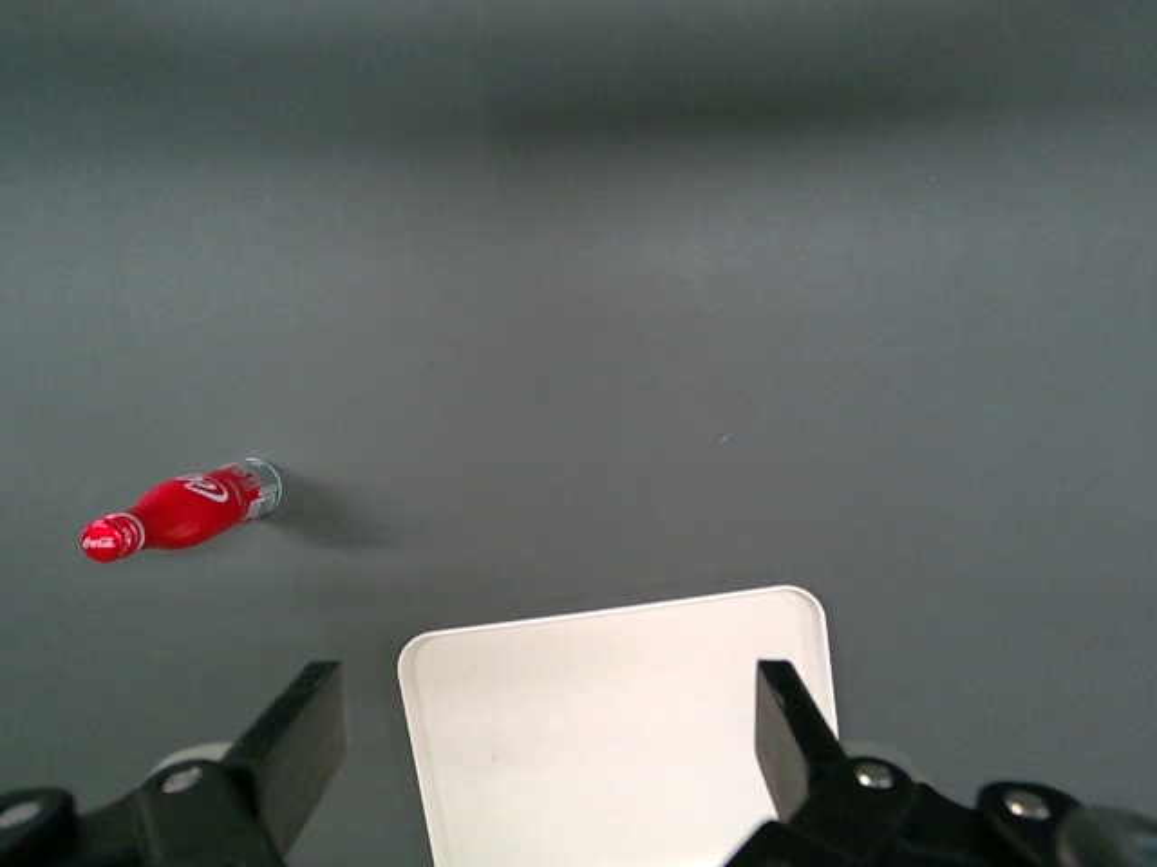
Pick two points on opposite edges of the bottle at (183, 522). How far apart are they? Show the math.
Actual size: about 5.2 cm
Edge pixels: (170, 481), (192, 546)
Size in pixels = sqrt((192 - 170)^2 + (546 - 481)^2) = 69 px
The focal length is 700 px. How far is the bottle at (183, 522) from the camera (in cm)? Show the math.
Depth = focal length * actual size / size in pixels = 700 * 5.2 / 69 = 52.8 cm
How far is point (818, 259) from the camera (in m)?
0.585
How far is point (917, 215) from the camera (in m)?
0.580
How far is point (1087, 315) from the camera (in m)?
0.585
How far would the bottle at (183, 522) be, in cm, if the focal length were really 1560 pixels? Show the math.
Depth = focal length * actual size / size in pixels = 1560 * 5.2 / 69 = 117.6 cm
